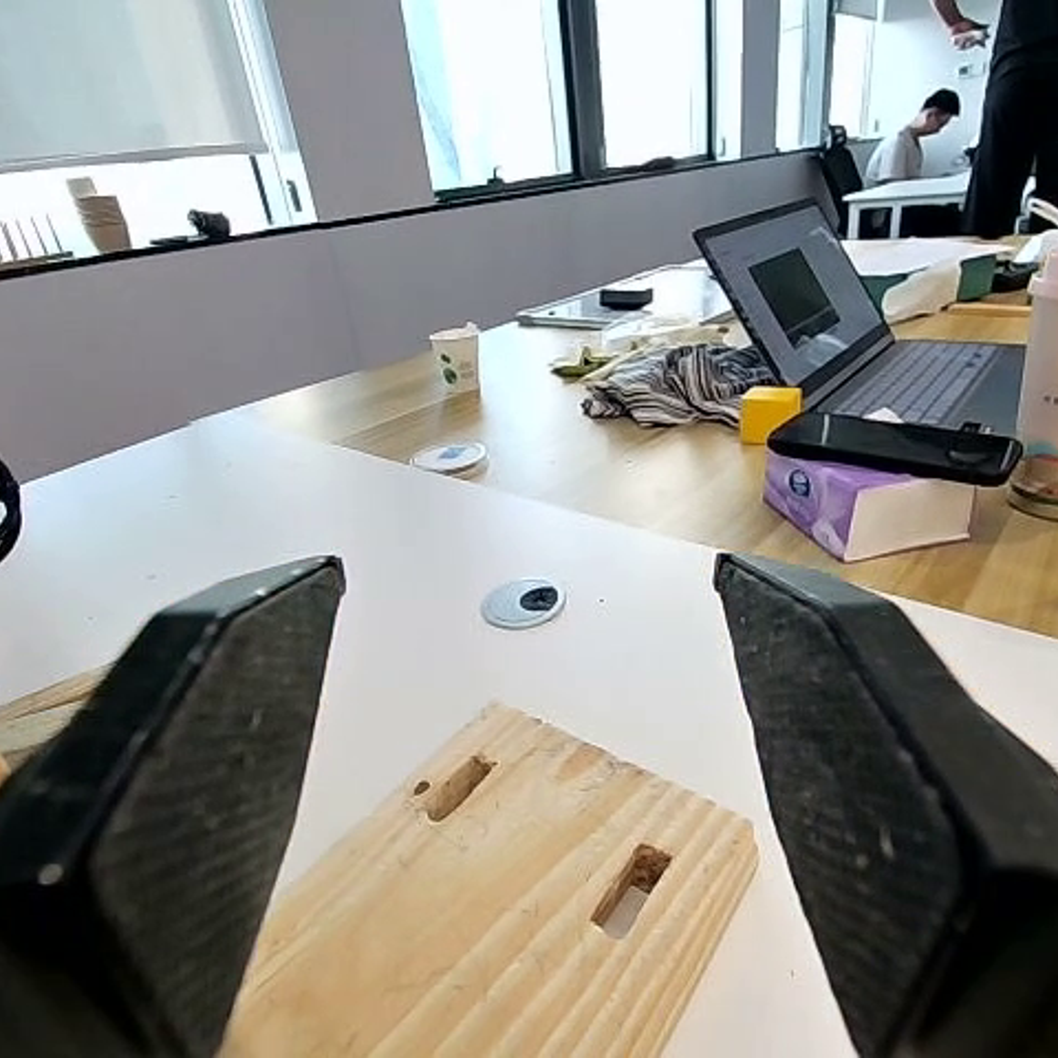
> Does a 10 centimetres opening suffice to grasp the purple box at [854, 512] across its width?
yes
